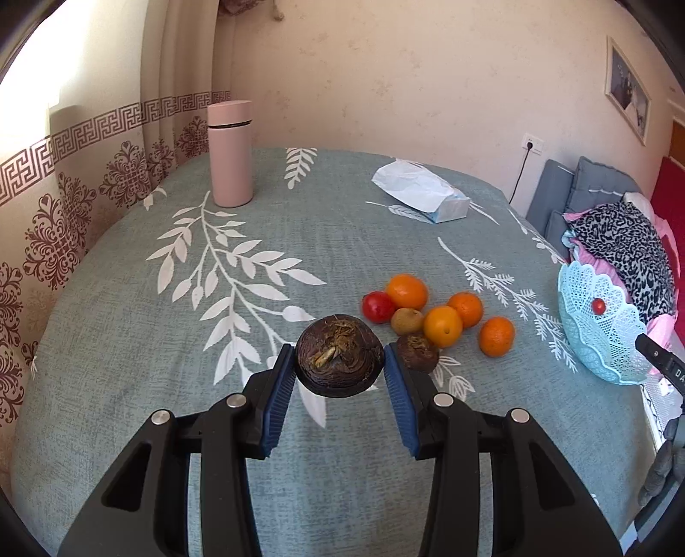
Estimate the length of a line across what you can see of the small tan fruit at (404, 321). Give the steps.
Physical size ≈ 2.9 cm
Edge pixels: (390, 321), (423, 321)
Size in pixels = 423 − 390 = 33 px
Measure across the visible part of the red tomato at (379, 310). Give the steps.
Physical size ≈ 3.0 cm
Edge pixels: (368, 293), (387, 321)
Size in pixels = √((387 − 368)² + (321 − 293)²) = 34 px
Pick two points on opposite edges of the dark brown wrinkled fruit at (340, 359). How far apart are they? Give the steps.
Physical size ≈ 3.8 cm
Edge pixels: (340, 314), (340, 397)
Size in pixels = 397 − 314 = 83 px
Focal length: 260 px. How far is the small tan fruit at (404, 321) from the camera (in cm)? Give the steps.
Depth = focal length × physical size / size in pixels = 260 × 2.9 / 33 = 22.8 cm
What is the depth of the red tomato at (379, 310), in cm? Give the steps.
Depth = focal length × physical size / size in pixels = 260 × 3.0 / 34 = 22.9 cm
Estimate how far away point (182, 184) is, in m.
0.390
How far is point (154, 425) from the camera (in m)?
0.055
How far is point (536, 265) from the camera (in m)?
0.360
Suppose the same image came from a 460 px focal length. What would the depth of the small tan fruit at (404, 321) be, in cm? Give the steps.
Depth = focal length × physical size / size in pixels = 460 × 2.9 / 33 = 40.4 cm
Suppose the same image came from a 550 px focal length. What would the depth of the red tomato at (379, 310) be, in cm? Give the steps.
Depth = focal length × physical size / size in pixels = 550 × 3.0 / 34 = 48.5 cm
